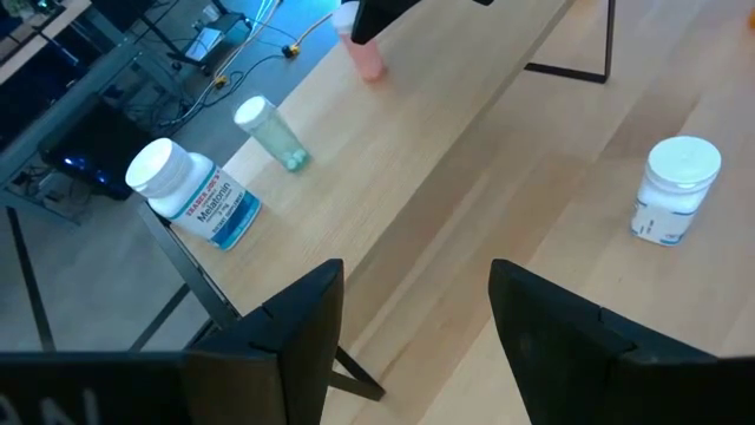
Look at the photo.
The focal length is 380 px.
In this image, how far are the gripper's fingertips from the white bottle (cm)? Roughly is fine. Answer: 21
